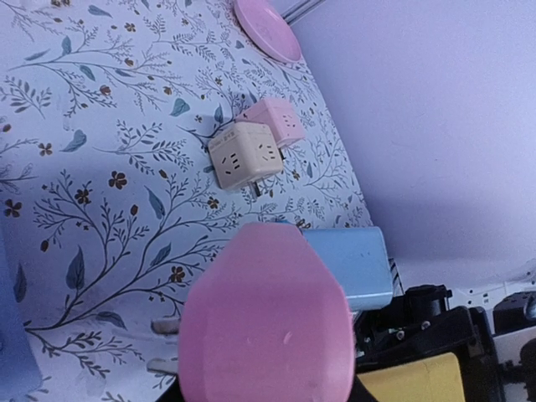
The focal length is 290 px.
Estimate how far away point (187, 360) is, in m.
0.05
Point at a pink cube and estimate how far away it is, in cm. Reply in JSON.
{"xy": [274, 112], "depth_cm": 33.2}
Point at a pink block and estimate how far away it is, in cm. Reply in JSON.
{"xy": [266, 337], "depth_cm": 4.9}
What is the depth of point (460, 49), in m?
0.50
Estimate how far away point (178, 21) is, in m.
0.35
